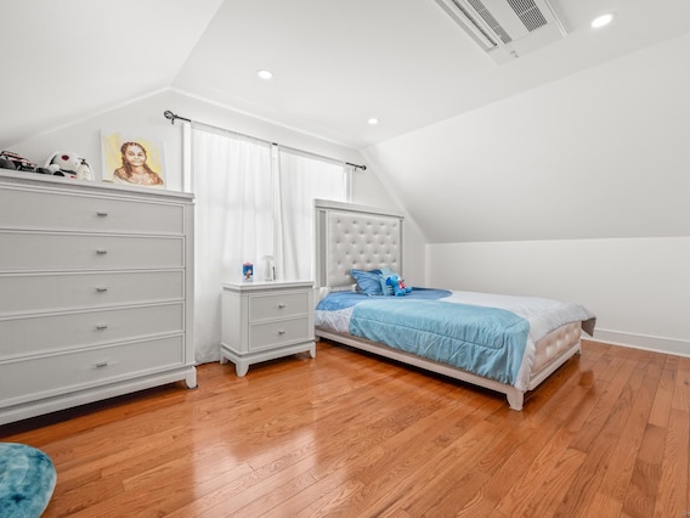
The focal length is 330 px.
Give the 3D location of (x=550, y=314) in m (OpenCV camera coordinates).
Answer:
(1.54, 0.41, 2.42)

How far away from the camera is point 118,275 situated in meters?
2.14

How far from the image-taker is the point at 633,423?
6.05 ft

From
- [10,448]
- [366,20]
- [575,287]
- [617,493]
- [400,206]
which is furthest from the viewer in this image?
[400,206]

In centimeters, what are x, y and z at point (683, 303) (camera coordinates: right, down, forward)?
(325, 43, 307)

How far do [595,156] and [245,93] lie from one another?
10.5ft

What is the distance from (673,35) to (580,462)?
8.93 ft

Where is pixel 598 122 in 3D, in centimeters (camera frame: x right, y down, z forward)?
(216, -117, 276)

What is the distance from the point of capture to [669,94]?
239 centimetres

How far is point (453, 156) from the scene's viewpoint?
12.3ft

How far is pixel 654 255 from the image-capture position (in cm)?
324

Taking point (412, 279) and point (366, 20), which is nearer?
point (366, 20)

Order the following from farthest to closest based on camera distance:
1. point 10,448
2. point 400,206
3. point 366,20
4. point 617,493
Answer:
point 400,206, point 366,20, point 10,448, point 617,493

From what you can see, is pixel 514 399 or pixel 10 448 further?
pixel 514 399

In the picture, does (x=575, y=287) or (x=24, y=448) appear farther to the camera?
(x=575, y=287)

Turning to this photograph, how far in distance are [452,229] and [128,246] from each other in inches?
153

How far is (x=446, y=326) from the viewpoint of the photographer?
2416 millimetres

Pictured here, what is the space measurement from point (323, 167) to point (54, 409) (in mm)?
3150

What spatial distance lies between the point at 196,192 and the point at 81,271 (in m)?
1.22

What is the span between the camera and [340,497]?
1333 mm

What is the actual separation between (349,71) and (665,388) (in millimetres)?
3302

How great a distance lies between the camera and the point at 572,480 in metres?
1.40

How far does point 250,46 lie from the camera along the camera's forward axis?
2.29m
